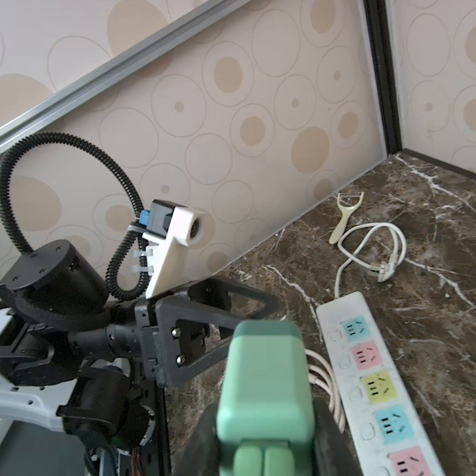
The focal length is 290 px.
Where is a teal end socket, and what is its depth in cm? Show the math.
Pixel: (265, 408)
Endpoints: (217, 417), (314, 417)
Span in the image = 314 - 217 = 97 px
True span ≈ 2.5 cm
Depth = focal length × true span / span in the image = 290 × 2.5 / 97 = 7.5 cm
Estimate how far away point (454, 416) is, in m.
0.342
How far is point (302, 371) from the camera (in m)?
0.089
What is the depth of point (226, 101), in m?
0.596
